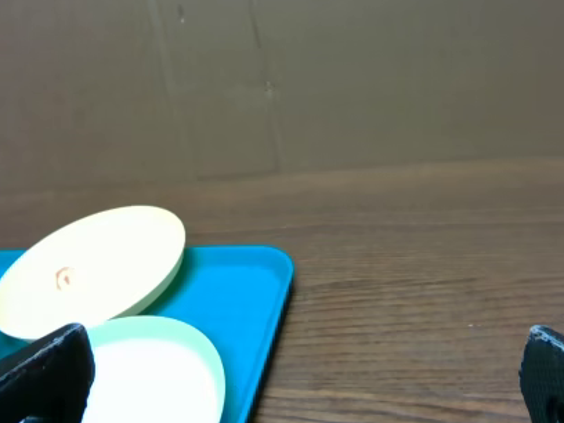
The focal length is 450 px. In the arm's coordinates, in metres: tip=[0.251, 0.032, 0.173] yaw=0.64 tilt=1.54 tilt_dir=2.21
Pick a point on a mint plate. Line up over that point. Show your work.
Mint plate: at (149, 373)
Going straight down, the gripper lands: below the picture
Error right in the picture ≈ -0.144 m
Error up in the picture ≈ 0.167 m
Picture right, in the arm's axes = (cos(yaw), sin(yaw)) = (cos(0.64), sin(0.64)) = (0.802, 0.597)
Picture up, in the arm's axes = (-sin(yaw), cos(yaw)) = (-0.597, 0.802)
Move = error right × picture right + error up × picture up = -0.144 × (0.802, 0.597) + 0.167 × (-0.597, 0.802) = (-0.215, 0.048) m
Target = tip + move = (0.251, 0.032) + (-0.215, 0.048) = (0.036, 0.080) m
Distance to move = √((-0.215)² + 0.048²) = 0.220 m
Lined up already (within 0.02 m)? 0.220 ≥ 0.02, so no
